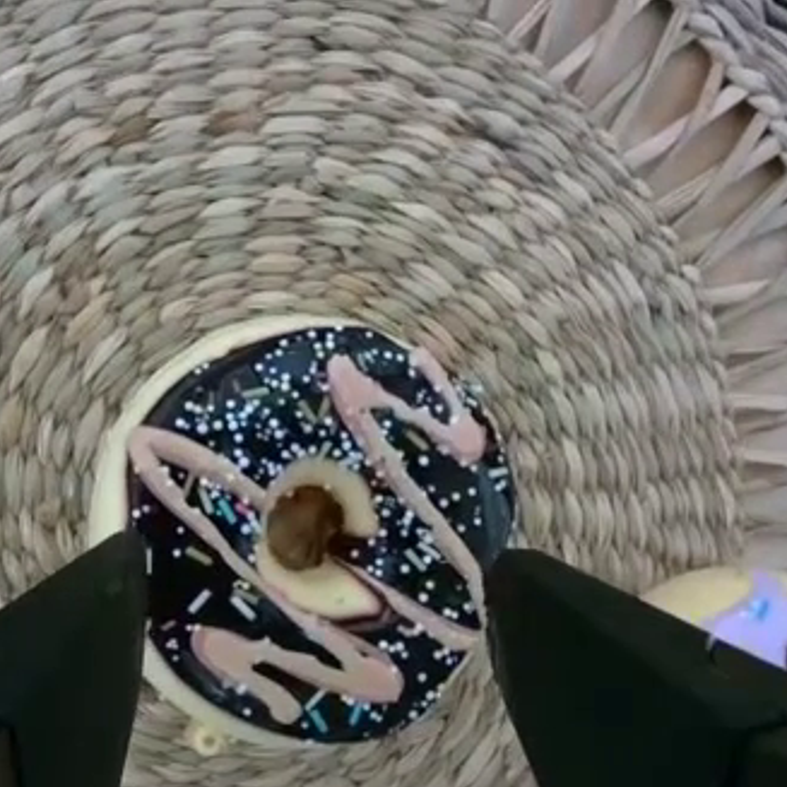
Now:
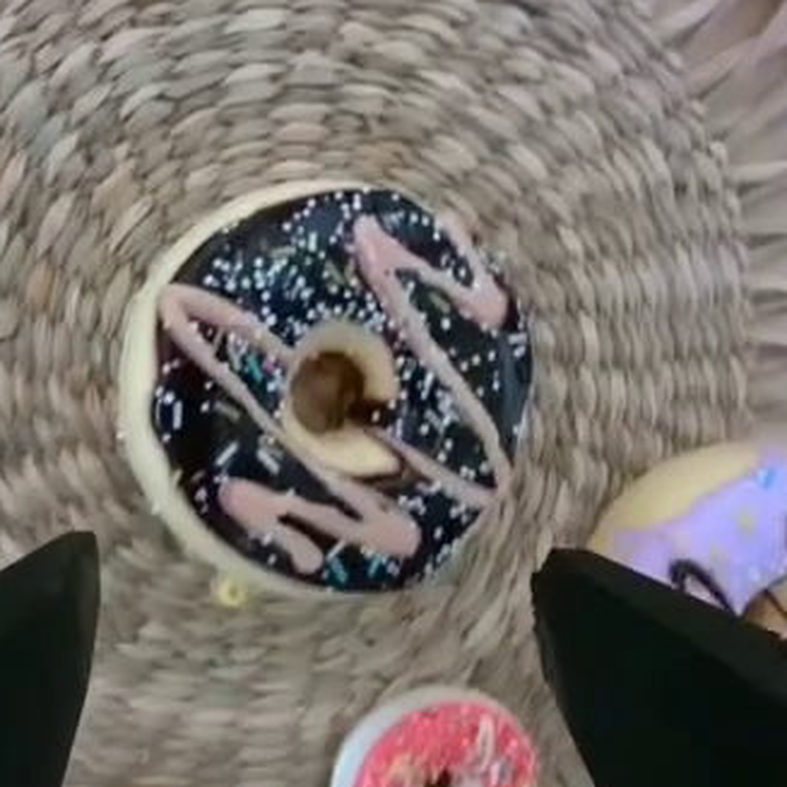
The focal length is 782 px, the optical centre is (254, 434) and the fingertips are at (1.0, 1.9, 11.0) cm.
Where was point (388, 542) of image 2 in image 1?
[370, 689]
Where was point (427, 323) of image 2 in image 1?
[404, 461]
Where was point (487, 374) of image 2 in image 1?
[468, 510]
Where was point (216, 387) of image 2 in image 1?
[188, 532]
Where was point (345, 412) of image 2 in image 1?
[323, 547]
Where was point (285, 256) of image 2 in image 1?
[257, 397]
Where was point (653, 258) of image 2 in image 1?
[632, 379]
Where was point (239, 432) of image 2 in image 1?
[212, 577]
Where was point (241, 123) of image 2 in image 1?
[216, 256]
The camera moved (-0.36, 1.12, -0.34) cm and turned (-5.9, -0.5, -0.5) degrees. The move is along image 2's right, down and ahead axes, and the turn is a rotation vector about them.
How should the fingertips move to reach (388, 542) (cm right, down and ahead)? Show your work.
In image 1: (370, 689)
Lens distortion: small
Corrected for the turn = (370, 689) rotated by (5.9, 0.5, 0.5) degrees = (372, 604)
Disparity in y = 604 - 542 = 62 px
Pixels from centre = 604 - 434 = 170 px
Depth = (focal length * move down - pixels from centre * move ahead) / disparity = (782 * 1.12 - 170 * (-0.34)) / 62 = (875.84 - (-57.8)) / 62 = 933.64 / 62 = 15.1 cm
Right of the camera = (x - centre x) * depth / focal length = (388 - 254) * 15.1 / 782 = 2.6 cm
Down from the camera = (y - centre y) * depth / focal length = (542 - 434) * 15.1 / 782 = 2.1 cm
From the fingertips = (right, down, depth) - fingertips = (2.6, 2.1, 15.1) - (1.0, 1.9, 11.0) = (1.6, 0.2, 4.1) cm
Between the fingers? no
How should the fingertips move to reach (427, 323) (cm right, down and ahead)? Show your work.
In image 1: (404, 461)
Lens distortion: small
Corrected for the turn = (404, 461) rotated by (5.9, 0.5, 0.5) degrees = (411, 382)
Disparity in y = 382 - 323 = 59 px
Pixels from centre = 382 - 434 = -52 px
Depth = (focal length * move down - pixels from centre * move ahead) / disparity = (782 * 1.12 - (-52) * (-0.34)) / 59 = (875.84 - 17.68) / 59 = 858.16 / 59 = 14.5 cm
Right of the camera = (x - centre x) * depth / focal length = (427 - 254) * 14.5 / 782 = 3.2 cm
Down from the camera = (y - centre y) * depth / focal length = (323 - 434) * 14.5 / 782 = -2.1 cm
From the fingertips = (right, down, depth) - fingertips = (3.2, -2.1, 14.5) - (1.0, 1.9, 11.0) = (2.2, -4.0, 3.5) cm
Between the fingers? no
